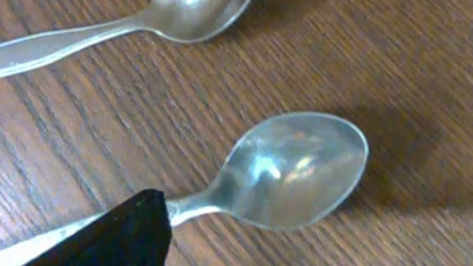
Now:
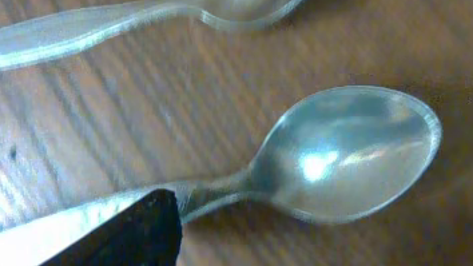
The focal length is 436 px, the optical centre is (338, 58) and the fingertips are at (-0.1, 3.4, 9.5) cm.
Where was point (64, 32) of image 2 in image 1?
[34, 52]
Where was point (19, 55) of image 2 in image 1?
out of view
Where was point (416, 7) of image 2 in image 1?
[342, 21]
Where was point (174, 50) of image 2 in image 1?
[132, 63]
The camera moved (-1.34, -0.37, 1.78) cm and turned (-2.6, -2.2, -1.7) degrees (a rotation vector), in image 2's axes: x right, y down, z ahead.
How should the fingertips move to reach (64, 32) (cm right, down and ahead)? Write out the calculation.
Same point in image 1: (34, 52)
Lens distortion: small
Without the rotation = (34, 52) rotated by (2.6, 2.2, 1.7) degrees = (58, 24)
Parallax in y = 24 − 32 = -8 px, too small to triangulate
Depth ≈ 11.1 cm
Right of the camera = (x − centre x) × depth ÷ focal length = (64 − 338) × 11.1 ÷ 436 = -7.0 cm
Down from the camera = (y − centre y) × depth ÷ focal length = (32 − 58) × 11.1 ÷ 436 = -0.7 cm
Offset = (right, down, depth) − fingertips = (-7.0, -0.7, 11.1) − (-0.1, 3.4, 9.5) = (-6.9, -4.1, 1.6) cm
Between the fingers? no
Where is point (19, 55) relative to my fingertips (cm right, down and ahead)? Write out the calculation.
Same point in image 1: out of view, so can't triangulate
Depth ≈ 11.0 cm
Right of the camera ≈ -8.2 cm
Down from the camera ≈ -0.1 cm
Offset = (right, down, depth) − fingertips = (-8.2, -0.1, 11.0) − (-0.1, 3.4, 9.5) = (-8.1, -3.5, 1.5) cm
Between the fingers? no
